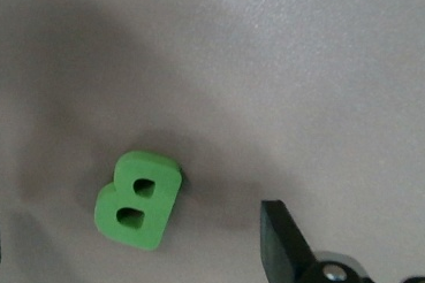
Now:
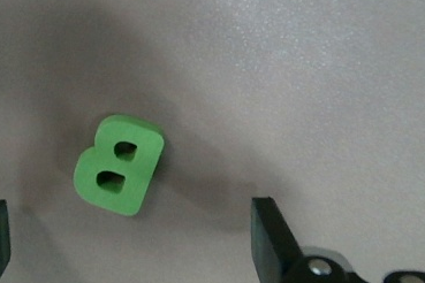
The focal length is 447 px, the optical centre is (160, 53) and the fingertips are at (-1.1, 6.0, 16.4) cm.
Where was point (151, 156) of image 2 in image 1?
[169, 191]
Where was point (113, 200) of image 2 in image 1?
[133, 236]
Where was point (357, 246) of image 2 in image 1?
[372, 252]
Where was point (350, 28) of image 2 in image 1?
[361, 59]
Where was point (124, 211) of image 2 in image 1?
[145, 245]
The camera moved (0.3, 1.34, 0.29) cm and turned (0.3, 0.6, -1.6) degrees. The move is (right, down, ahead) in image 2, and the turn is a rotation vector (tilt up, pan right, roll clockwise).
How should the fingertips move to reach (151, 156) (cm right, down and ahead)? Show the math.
In image 1: (169, 191)
Lens distortion: small
Without the rotation = (169, 191) rotated by (-0.3, -0.6, 1.6) degrees = (160, 194)
Parallax in y = 194 - 156 = 38 px
Pixels from centre = 194 - 53 = 141 px
Depth = (focal length * move down - pixels from centre * move ahead) / parallax = (447 * 1.34 - 141 * 0.29) / 38 = (598.98 - 40.89) / 38 = 558.09 / 38 = 14.7 cm
Right of the camera = (x - centre x) * depth / focal length = (151 - 160) * 14.7 / 447 = -0.3 cm
Down from the camera = (y - centre y) * depth / focal length = (156 - 53) * 14.7 / 447 = 3.4 cm
From the fingertips = (right, down, depth) - fingertips = (-0.3, 3.4, 14.7) - (-1.1, 6.0, 16.4) = (0.8, -2.6, -1.7) cm
Is that point where the fingertips would close? no
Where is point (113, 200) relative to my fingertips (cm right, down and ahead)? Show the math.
In image 1: (133, 236)
Lens distortion: small
Without the rotation = (133, 236) rotated by (-0.3, -0.6, 1.6) degrees = (123, 238)
Parallax in y = 238 - 200 = 38 px
Pixels from centre = 238 - 53 = 185 px
Depth = (focal length * move down - pixels from centre * move ahead) / parallax = (447 * 1.34 - 185 * 0.29) / 38 = (598.98 - 53.65) / 38 = 545.33 / 38 = 14.4 cm
Right of the camera = (x - centre x) * depth / focal length = (113 - 160) * 14.4 / 447 = -1.5 cm
Down from the camera = (y - centre y) * depth / focal length = (200 - 53) * 14.4 / 447 = 4.7 cm
From the fingertips = (right, down, depth) - fingertips = (-1.5, 4.7, 14.4) - (-1.1, 6.0, 16.4) = (-0.4, -1.3, -2.0) cm
Is that point where the fingertips would close? maybe
